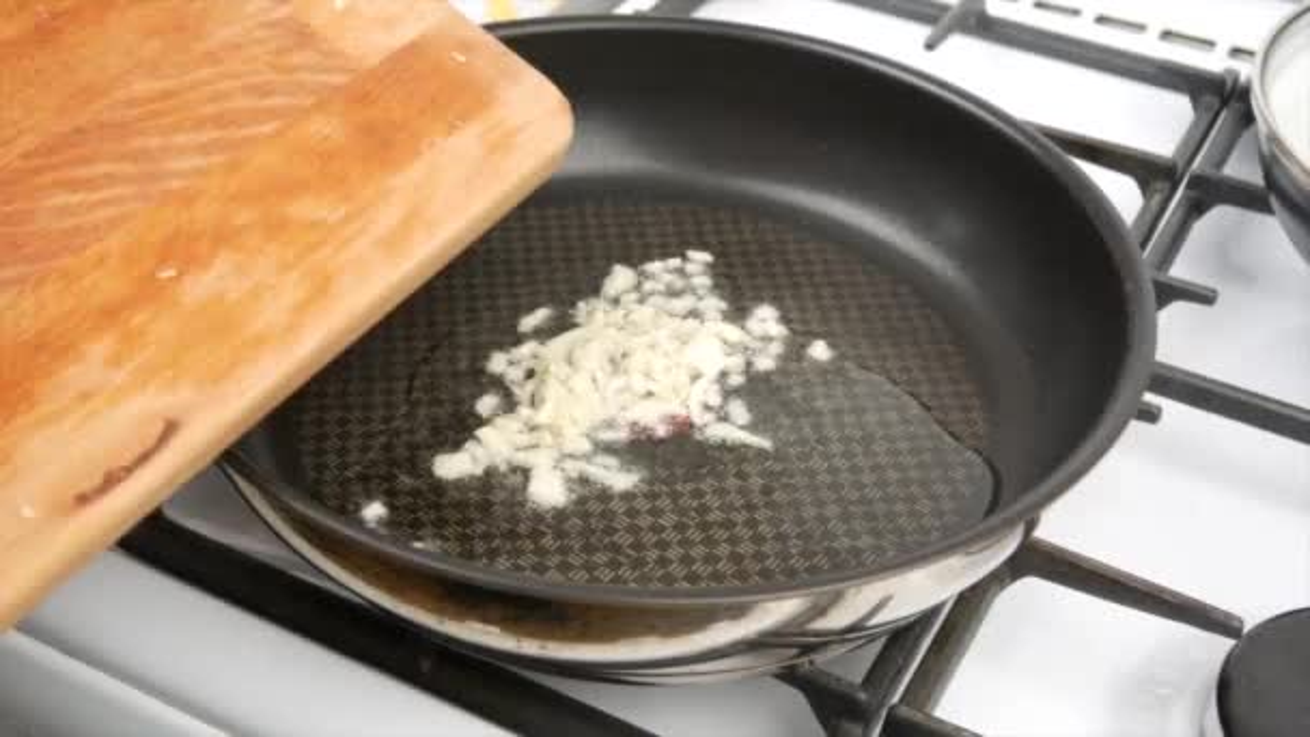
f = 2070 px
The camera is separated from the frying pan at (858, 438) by 59 centimetres.
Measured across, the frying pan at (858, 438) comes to 26 centimetres.
